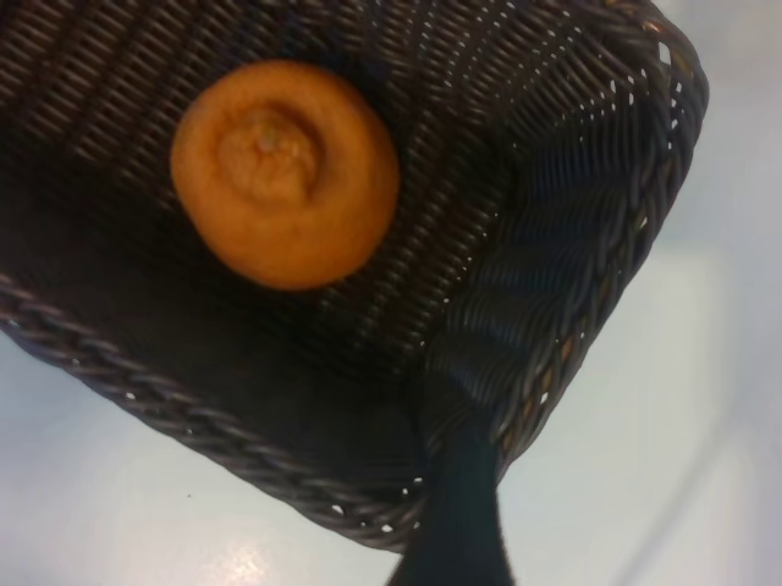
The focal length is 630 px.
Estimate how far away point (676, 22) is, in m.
0.324
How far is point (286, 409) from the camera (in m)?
0.226
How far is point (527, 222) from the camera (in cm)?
27.6
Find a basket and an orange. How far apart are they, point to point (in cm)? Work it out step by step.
Basket: at (544, 119), depth ≈ 26.7 cm
Orange: at (286, 165), depth ≈ 22.0 cm
Gap across the image ≈ 10.5 cm
Depth gap = 26.7 - 22.0 = 4.7 cm
Distance = √(gap across the image² + depth gap²) = √(10.5² + 4.7²) = 11.5 cm
